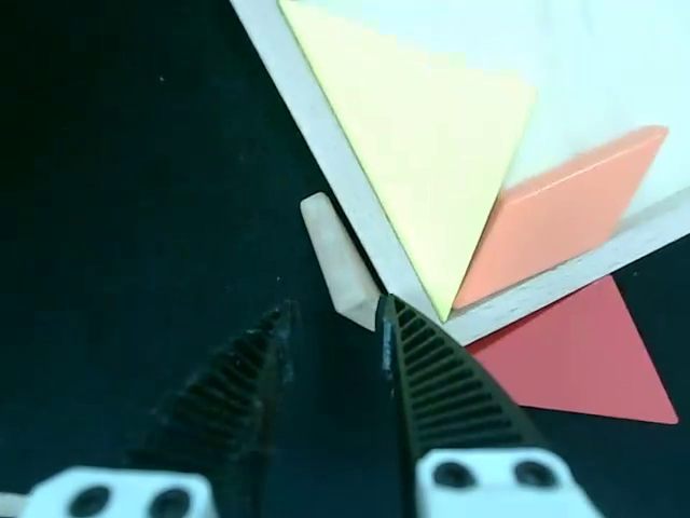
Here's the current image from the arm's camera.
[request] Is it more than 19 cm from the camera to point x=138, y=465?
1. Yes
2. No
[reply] 2. No
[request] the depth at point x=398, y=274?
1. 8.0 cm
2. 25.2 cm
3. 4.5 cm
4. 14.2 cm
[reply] 4. 14.2 cm
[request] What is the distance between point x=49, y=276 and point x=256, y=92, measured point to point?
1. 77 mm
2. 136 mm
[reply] 1. 77 mm
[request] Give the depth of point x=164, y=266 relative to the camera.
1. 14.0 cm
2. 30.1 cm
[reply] 1. 14.0 cm
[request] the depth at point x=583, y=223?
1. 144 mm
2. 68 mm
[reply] 1. 144 mm
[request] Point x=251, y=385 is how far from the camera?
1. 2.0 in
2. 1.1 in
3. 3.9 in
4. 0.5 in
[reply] 3. 3.9 in
